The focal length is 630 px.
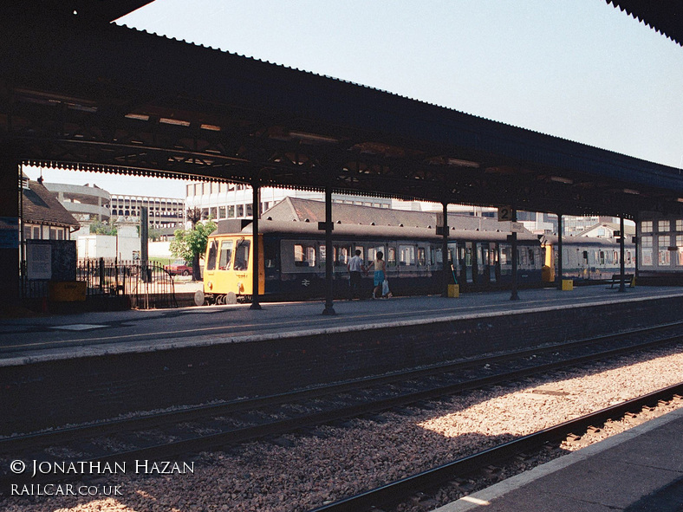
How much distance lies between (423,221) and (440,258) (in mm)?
6388

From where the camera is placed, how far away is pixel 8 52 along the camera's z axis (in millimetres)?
7477

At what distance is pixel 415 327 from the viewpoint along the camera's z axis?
40.5 feet

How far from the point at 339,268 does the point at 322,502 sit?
1778 cm

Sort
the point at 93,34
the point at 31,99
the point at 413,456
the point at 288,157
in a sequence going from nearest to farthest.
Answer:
1. the point at 413,456
2. the point at 93,34
3. the point at 31,99
4. the point at 288,157

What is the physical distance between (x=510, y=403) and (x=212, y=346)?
4.53 metres

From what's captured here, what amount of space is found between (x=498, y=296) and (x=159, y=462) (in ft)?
60.2

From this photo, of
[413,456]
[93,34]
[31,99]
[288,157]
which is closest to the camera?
[413,456]

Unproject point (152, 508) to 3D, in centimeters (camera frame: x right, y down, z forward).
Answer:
(-159, 212, 526)

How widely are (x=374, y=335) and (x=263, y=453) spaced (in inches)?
198

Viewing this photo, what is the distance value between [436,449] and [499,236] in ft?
81.1

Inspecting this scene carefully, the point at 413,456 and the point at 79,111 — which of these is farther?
the point at 79,111

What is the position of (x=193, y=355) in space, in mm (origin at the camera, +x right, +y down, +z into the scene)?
(-2140, 1443, 9057)

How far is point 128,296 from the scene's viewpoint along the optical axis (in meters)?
18.1

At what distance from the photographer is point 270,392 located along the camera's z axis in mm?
9903

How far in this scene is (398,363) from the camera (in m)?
11.9

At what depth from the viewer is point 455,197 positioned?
20.2 meters

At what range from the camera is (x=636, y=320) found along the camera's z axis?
19651 millimetres

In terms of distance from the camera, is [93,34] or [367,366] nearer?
[93,34]

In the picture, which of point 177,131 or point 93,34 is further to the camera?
point 177,131

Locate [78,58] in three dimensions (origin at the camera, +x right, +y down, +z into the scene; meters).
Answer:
(-3.36, -2.52, 7.99)

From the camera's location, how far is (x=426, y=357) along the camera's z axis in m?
12.5

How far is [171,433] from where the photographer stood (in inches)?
294
